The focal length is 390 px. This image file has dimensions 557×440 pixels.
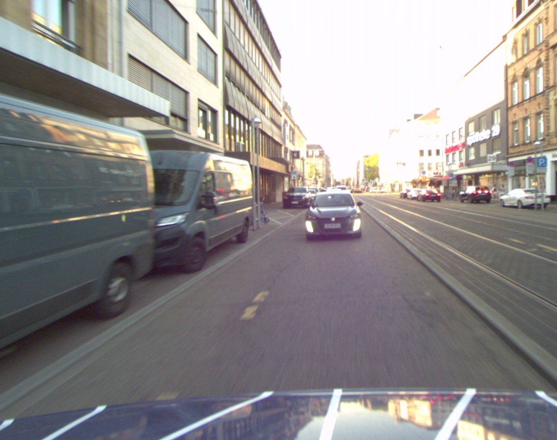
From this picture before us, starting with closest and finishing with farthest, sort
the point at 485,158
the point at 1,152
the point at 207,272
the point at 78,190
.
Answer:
the point at 1,152, the point at 78,190, the point at 207,272, the point at 485,158

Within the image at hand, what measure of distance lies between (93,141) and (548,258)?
8.47 m

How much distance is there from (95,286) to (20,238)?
1.19 meters

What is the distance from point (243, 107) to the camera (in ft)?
88.5

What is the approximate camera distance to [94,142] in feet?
16.0

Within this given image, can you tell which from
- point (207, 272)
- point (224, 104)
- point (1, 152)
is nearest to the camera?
point (1, 152)

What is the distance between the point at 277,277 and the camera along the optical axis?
7794 millimetres

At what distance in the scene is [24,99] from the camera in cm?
900

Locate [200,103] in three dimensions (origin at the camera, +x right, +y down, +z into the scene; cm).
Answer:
(-367, -580, 1990)

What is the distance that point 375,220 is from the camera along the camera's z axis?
57.9 ft

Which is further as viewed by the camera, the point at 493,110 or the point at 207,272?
the point at 493,110

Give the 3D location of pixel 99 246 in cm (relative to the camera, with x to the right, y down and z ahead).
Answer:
(-196, 28, 489)

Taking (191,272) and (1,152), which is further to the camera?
(191,272)

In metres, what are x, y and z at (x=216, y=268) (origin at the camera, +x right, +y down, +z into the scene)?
(-1.23, 1.02, 8.90)

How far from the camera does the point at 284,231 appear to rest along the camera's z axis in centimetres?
1591

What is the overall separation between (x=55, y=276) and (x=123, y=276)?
4.94 feet

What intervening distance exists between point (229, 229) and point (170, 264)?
9.82ft

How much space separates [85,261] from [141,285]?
5.16ft

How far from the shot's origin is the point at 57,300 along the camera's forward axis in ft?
13.9

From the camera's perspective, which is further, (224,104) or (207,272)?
(224,104)

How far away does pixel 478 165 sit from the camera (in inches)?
1547

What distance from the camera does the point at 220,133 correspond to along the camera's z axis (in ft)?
74.5

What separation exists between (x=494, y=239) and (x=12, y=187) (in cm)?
1083
